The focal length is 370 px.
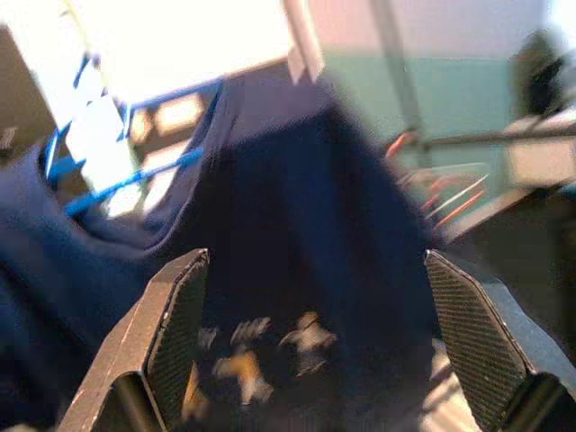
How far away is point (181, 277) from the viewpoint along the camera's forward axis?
0.09 metres

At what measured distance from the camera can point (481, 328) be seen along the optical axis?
82 mm

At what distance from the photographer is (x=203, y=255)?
0.11 meters

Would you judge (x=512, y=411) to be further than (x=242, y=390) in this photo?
No

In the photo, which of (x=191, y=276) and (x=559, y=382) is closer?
(x=559, y=382)

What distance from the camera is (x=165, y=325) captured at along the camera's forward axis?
0.253ft

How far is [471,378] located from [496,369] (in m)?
0.01

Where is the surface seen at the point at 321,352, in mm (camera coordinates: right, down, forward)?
(29, 117, 315)

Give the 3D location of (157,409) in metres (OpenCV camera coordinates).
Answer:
(-0.025, 0.038, 0.072)

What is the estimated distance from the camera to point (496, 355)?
0.08 meters

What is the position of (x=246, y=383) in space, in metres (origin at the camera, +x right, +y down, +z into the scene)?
(-0.036, 0.145, 0.318)

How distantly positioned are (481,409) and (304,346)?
24.2cm

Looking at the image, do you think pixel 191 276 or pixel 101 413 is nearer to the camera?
pixel 101 413

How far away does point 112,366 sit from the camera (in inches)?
2.69

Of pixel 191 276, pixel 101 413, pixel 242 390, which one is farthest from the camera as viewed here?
pixel 242 390

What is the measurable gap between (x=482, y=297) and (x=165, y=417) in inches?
2.85

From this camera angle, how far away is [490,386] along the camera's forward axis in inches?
3.11

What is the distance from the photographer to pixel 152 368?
0.231ft

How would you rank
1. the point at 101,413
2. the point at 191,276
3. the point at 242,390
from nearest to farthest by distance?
1. the point at 101,413
2. the point at 191,276
3. the point at 242,390

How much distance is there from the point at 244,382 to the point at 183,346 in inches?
10.14

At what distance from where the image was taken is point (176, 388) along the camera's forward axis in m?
0.08

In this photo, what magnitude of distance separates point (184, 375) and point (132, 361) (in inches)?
0.83
